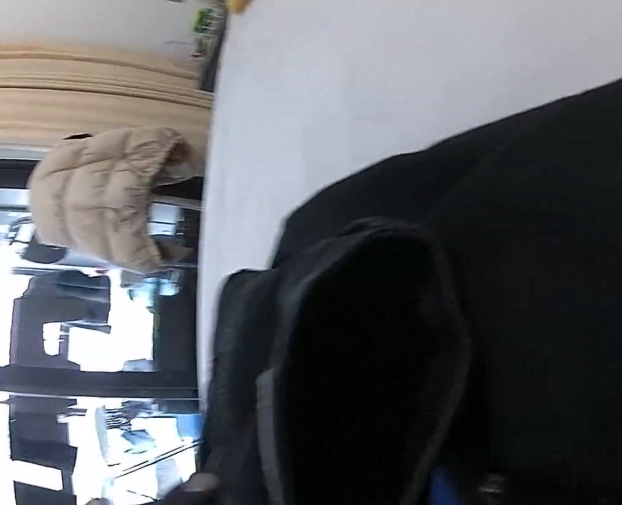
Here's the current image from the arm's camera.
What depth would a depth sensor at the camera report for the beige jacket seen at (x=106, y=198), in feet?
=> 3.8
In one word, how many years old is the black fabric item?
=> Unknown
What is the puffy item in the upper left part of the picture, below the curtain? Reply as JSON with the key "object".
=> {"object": "beige puffer jacket"}
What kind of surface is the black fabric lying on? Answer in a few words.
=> A smooth white surface
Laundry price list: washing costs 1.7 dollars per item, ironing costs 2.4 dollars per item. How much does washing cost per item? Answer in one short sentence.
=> Washing costs 1.7 dollars per item.
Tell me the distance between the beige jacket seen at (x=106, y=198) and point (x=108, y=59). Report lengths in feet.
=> 3.3
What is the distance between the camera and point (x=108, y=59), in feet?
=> 5.3
